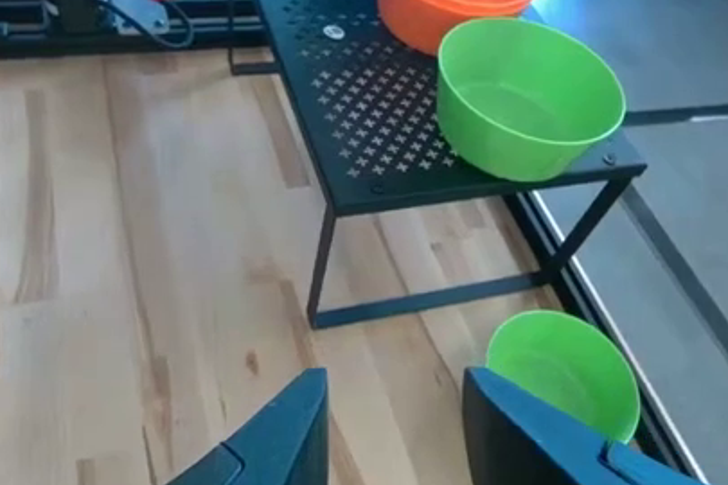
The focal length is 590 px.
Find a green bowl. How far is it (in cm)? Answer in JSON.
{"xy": [529, 96], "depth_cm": 41.1}
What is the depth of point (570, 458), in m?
0.072
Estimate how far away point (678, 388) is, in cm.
151.2
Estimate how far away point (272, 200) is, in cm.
52.6
